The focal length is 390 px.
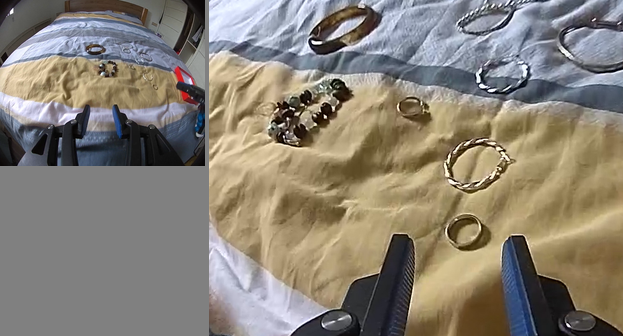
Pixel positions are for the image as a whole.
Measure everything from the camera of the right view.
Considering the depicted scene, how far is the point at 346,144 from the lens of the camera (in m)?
0.279

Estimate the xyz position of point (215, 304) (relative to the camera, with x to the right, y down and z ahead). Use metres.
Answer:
(-0.130, 0.088, 0.219)

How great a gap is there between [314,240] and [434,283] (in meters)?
0.080

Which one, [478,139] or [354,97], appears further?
[354,97]

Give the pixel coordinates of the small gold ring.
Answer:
(464, 230)

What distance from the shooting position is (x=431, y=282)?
19.9 cm

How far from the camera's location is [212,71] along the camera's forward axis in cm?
40.7

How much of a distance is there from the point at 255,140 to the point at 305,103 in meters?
0.053

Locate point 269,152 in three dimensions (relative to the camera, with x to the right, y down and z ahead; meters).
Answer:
(-0.115, -0.011, 0.295)

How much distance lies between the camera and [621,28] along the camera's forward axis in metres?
0.275

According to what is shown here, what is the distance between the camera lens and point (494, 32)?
12.43 inches

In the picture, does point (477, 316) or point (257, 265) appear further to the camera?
point (257, 265)

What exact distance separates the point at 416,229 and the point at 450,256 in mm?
26

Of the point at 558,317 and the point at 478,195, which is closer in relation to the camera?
the point at 558,317

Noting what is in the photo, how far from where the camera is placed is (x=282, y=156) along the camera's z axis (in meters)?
0.285

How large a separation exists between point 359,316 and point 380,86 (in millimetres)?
243

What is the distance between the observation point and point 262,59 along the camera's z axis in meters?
0.400

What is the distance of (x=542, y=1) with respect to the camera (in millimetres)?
327
